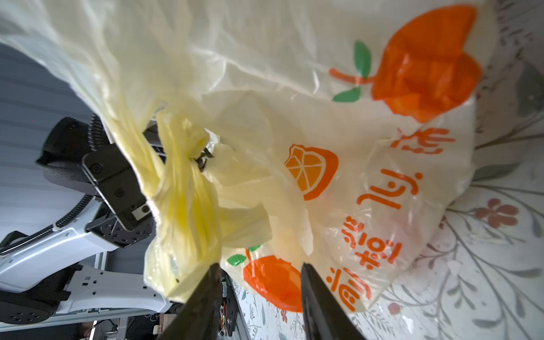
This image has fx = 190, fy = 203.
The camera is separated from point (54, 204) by 0.61 metres.
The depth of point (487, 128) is 0.12 metres.
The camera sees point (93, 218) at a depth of 0.25 metres.
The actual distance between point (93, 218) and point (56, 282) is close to 0.20 metres.
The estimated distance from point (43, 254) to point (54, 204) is 0.51 metres.
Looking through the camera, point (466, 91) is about 0.07 metres away.
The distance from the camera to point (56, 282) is 0.33 metres.
